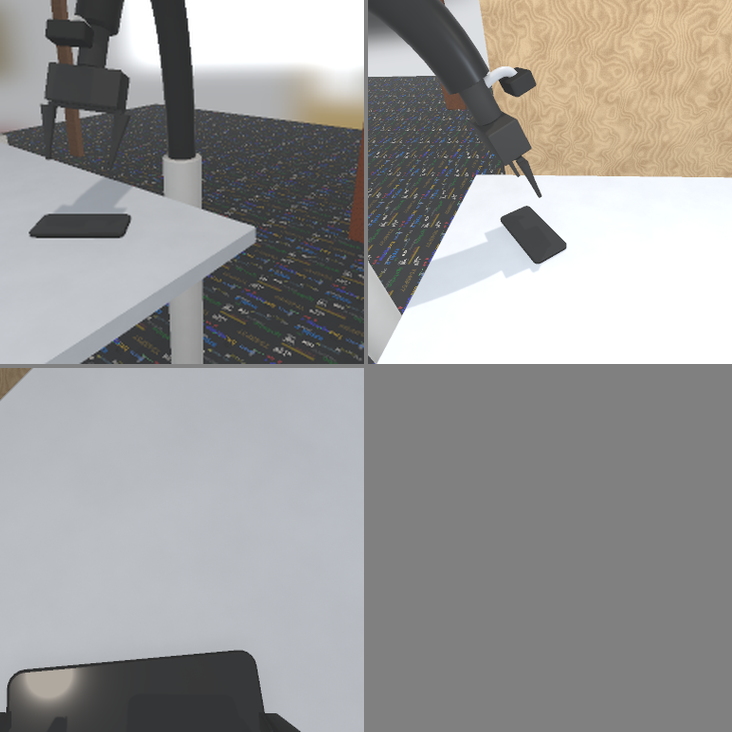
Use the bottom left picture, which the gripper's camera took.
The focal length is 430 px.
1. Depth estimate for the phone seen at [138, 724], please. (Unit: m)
It's 0.245 m away.
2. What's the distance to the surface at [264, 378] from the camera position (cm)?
The surface at [264, 378] sits about 34.9 cm away.
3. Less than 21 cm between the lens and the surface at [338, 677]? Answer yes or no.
No.
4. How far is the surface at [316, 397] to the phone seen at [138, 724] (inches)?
My estimate is 10.9 in.
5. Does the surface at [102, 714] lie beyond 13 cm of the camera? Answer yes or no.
Yes.
